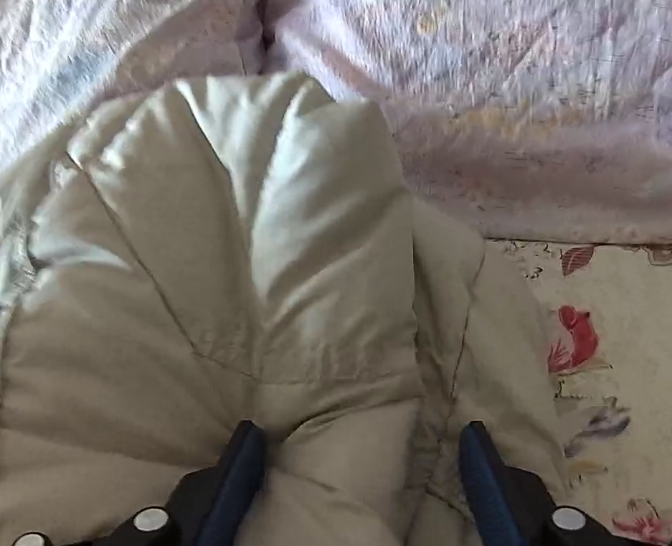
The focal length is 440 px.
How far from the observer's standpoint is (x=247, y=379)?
0.384ft

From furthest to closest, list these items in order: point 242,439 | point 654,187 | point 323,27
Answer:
point 323,27, point 654,187, point 242,439

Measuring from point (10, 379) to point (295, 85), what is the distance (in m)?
0.133

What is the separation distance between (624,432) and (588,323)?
5.8 centimetres

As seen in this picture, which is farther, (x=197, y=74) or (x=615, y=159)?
(x=197, y=74)

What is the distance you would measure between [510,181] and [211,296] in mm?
185

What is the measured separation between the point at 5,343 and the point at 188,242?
0.066 metres

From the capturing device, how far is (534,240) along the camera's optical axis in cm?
23.2

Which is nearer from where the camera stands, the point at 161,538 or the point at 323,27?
the point at 161,538

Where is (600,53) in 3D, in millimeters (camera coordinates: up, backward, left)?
(126, -188, -140)

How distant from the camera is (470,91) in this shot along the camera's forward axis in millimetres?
231

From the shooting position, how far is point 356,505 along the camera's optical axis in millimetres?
86

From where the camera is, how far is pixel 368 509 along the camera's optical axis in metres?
0.085

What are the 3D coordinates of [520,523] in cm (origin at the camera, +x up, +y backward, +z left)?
(-4.7, -6.8, -3.5)

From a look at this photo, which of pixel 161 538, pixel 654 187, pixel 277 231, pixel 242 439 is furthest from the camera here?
pixel 654 187

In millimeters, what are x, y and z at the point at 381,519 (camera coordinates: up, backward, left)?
(-53, -84, -9)

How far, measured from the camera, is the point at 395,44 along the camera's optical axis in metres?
0.232

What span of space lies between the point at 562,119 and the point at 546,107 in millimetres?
11

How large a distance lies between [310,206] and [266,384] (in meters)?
0.050

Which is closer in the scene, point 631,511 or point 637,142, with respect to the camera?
point 631,511

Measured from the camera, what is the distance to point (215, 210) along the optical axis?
0.136 metres

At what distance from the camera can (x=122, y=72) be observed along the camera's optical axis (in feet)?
0.861

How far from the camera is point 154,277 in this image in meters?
0.123
